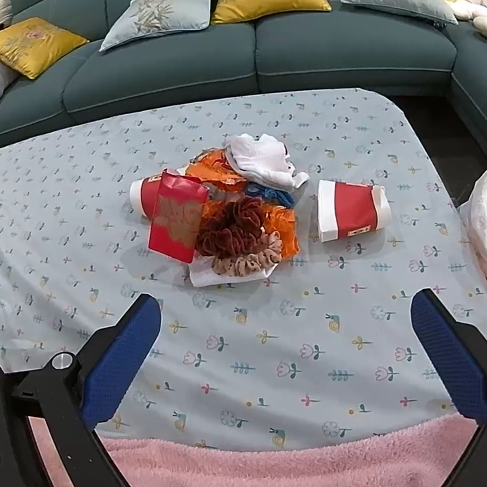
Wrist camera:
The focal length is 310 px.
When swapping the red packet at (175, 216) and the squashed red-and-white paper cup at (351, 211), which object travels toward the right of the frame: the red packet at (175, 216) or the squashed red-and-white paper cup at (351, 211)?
the red packet
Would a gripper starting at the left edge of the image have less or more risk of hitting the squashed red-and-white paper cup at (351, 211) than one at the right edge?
less
